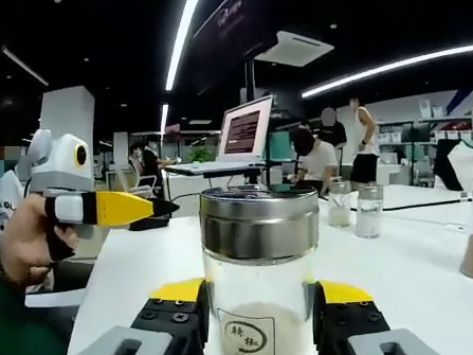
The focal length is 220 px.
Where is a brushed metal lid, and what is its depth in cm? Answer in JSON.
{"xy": [250, 220], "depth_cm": 7.8}
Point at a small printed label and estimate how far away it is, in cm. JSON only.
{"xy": [248, 335], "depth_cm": 8.0}
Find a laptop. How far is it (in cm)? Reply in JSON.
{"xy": [246, 122], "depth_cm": 84.1}
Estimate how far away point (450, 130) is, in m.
3.372
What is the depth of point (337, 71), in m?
3.825
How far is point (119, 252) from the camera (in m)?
0.285
